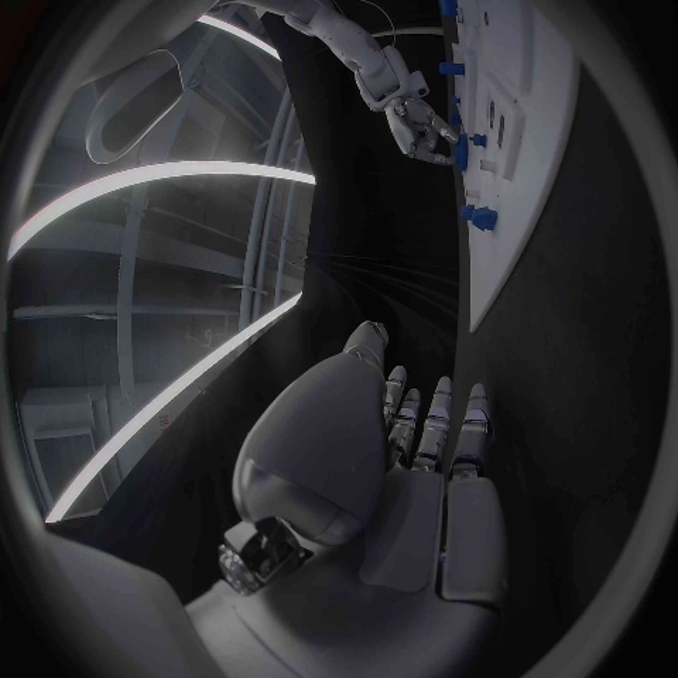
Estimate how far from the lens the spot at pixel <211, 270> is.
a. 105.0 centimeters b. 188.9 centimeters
b.

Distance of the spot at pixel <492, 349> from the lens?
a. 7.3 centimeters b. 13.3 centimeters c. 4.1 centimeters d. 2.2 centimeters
b.

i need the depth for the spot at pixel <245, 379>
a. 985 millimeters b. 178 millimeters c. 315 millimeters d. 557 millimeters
a.

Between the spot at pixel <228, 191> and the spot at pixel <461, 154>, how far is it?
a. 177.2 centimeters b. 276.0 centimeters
b.

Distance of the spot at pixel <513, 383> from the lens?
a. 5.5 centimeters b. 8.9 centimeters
b.

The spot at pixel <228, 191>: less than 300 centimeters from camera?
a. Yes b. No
a.

